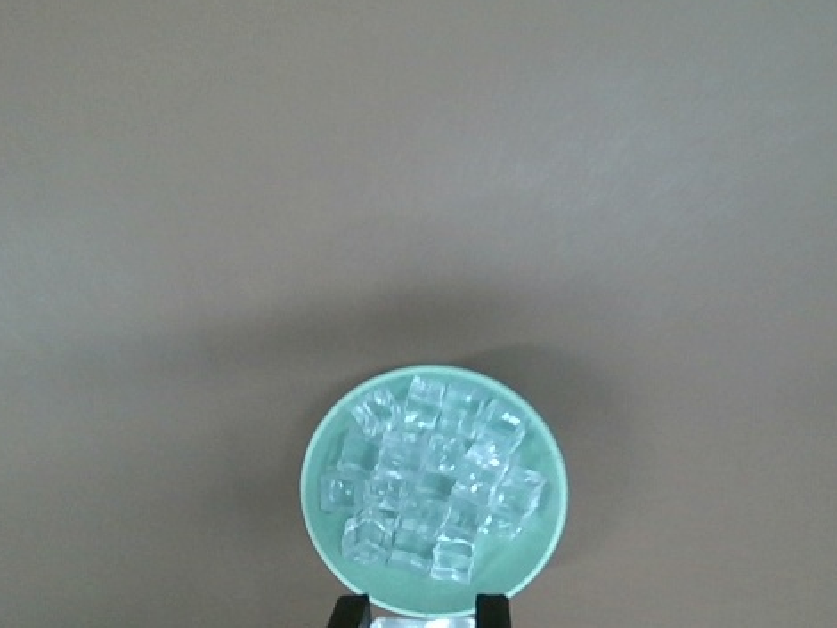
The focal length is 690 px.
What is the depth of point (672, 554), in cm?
40.9
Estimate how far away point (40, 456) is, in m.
0.41
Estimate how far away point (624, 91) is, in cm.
35.9
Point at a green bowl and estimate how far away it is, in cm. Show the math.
Pixel: (511, 564)
Edge pixels: (301, 491), (567, 491)
Size in pixels = 567 - 301 = 266 px
True size ≈ 13.6 cm
Depth = focal length * true size / size in pixels = 690 * 13.6 / 266 = 35.3 cm
